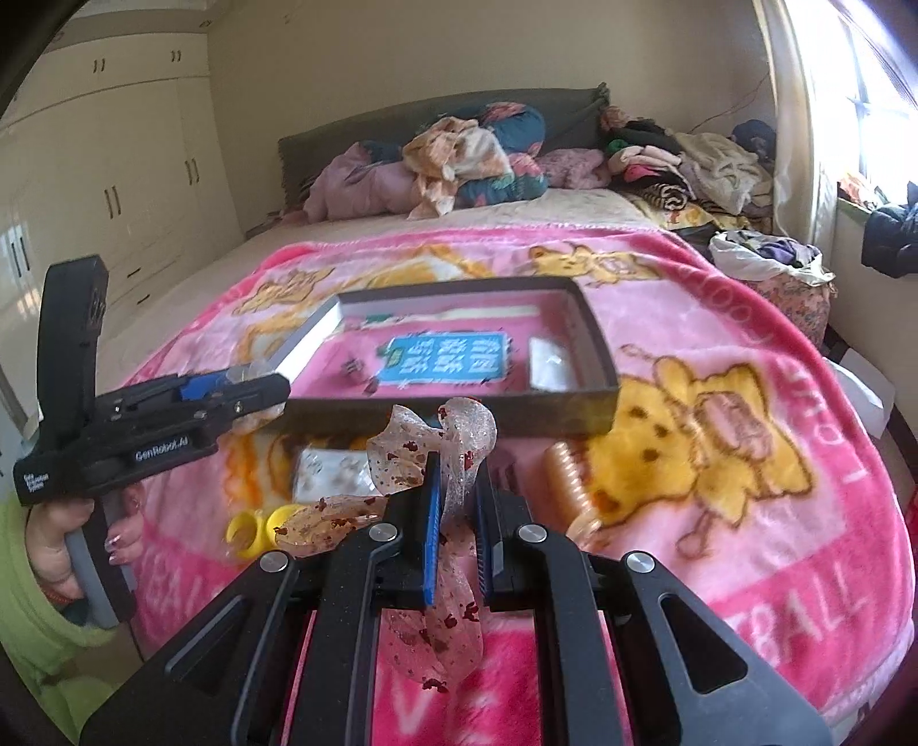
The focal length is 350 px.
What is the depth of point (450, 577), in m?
0.11
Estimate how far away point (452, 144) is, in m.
1.08
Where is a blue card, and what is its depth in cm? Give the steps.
Location: (451, 356)
Edge pixels: (384, 359), (507, 357)
Apparent span = √((507 - 384)² + (359 - 357)²) = 123 px
Actual span ≈ 12.1 cm
Depth = focal length · actual span / apparent span = 350 · 12.1 / 123 = 34.4 cm
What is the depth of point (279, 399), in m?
0.19
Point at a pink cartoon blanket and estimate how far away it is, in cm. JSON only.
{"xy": [738, 465], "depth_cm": 18.4}
